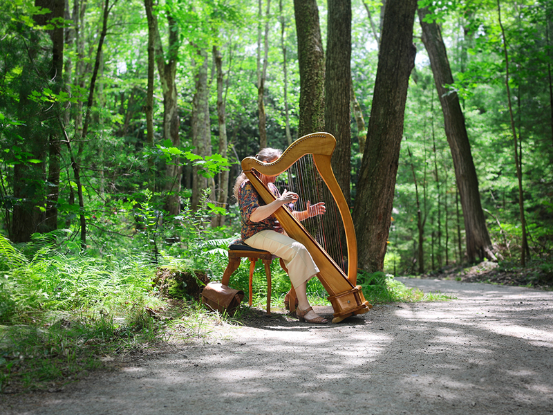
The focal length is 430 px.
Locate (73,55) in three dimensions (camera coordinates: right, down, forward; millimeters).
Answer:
(-2961, -2218, 6450)

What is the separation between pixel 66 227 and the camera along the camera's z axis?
5965mm

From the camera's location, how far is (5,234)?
574cm

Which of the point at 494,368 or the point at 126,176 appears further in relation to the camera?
the point at 126,176

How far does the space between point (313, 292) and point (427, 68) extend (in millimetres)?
15846

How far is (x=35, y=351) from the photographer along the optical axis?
2564mm

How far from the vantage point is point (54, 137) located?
506 centimetres

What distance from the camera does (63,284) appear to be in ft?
11.4

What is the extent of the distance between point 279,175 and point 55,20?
10.5ft

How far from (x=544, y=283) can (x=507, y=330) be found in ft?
17.6

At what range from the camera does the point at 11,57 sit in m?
4.77

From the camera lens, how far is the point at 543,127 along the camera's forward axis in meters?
10.7

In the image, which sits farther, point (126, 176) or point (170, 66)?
point (170, 66)

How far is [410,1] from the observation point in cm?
595

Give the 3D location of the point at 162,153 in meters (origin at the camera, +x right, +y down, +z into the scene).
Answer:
(-1.29, -0.62, 4.99)

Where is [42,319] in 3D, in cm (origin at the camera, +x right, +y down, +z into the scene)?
(-156, 75, 295)

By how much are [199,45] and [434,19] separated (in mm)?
5643

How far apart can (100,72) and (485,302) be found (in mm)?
13757

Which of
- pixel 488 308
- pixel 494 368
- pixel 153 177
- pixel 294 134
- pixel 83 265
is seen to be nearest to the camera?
pixel 494 368

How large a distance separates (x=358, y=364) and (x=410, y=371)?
12.5 inches

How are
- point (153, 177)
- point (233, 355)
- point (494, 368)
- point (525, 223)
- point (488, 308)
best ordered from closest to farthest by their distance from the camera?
1. point (494, 368)
2. point (233, 355)
3. point (488, 308)
4. point (153, 177)
5. point (525, 223)

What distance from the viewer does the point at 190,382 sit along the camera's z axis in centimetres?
235

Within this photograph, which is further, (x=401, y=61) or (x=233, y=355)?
(x=401, y=61)
